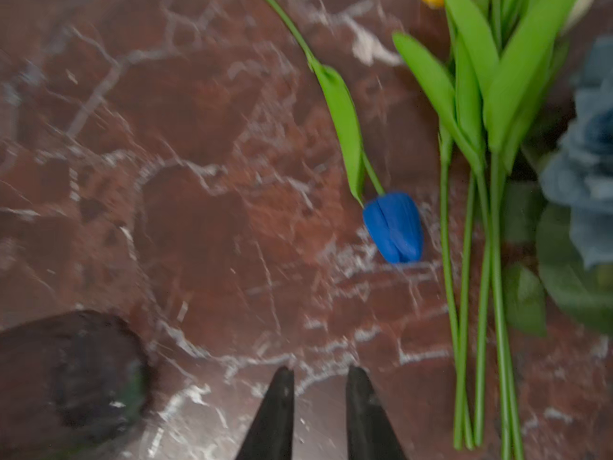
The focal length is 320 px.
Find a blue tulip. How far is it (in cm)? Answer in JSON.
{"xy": [389, 213], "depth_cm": 20.0}
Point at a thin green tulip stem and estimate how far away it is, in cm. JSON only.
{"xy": [461, 403], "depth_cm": 19.7}
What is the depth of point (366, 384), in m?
0.085
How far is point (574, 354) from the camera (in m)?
0.197
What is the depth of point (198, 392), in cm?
23.4
